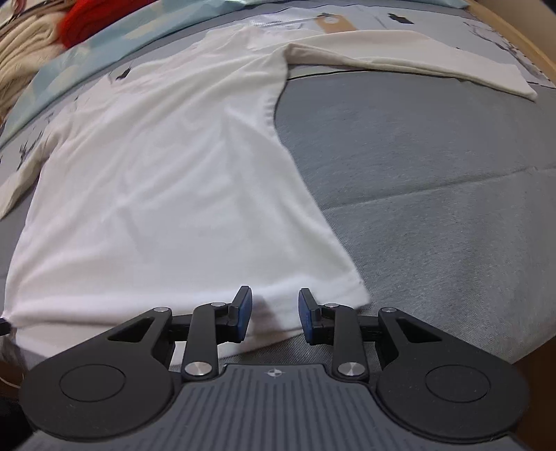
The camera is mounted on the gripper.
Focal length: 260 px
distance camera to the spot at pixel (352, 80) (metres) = 0.293
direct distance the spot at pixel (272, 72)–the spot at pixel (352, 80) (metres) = 0.111
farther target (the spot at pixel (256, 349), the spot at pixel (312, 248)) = spot at pixel (312, 248)
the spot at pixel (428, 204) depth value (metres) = 0.209
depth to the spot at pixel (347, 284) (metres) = 0.175
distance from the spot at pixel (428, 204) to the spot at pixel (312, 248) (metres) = 0.117
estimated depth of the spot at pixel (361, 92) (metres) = 0.281
